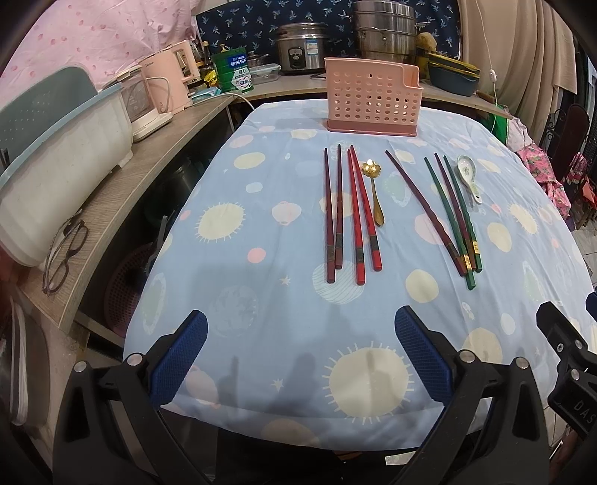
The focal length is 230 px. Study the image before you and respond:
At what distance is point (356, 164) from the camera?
319mm

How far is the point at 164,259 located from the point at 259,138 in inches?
11.09

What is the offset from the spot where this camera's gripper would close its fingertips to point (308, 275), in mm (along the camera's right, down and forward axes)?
(8, -3, 84)

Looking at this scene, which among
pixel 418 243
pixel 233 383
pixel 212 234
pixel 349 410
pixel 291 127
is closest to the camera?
pixel 349 410

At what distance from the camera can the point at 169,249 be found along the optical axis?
25.7cm

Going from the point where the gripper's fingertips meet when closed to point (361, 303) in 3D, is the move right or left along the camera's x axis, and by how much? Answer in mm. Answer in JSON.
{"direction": "right", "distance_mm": 55}

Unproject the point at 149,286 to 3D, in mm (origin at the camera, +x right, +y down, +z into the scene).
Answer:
(-176, 52, 225)

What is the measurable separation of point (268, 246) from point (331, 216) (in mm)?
79

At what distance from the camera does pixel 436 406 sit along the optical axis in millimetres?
122

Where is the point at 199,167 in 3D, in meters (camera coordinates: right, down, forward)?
(-0.332, -0.249, 0.688)

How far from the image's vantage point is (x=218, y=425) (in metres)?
0.14

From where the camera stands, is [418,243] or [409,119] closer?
[418,243]

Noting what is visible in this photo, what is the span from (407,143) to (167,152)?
0.44 meters

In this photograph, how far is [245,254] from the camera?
9.32 inches

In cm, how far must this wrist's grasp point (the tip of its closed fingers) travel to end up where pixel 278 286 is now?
8.2

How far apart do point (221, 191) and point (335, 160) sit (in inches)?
6.93

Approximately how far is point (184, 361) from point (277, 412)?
105mm

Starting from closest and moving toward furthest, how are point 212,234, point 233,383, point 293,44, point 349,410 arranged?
point 349,410 → point 233,383 → point 212,234 → point 293,44

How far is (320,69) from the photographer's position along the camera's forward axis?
804 mm

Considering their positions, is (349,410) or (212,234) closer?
(349,410)

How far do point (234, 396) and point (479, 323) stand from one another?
227mm

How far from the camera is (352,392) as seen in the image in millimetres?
144

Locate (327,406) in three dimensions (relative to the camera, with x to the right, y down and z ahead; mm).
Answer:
(21, 124, 140)

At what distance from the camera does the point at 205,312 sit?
19.9 centimetres

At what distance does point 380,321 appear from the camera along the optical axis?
0.586 ft

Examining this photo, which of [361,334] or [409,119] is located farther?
[409,119]

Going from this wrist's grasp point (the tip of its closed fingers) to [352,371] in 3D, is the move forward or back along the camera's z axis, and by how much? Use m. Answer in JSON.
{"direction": "forward", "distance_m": 0.024}
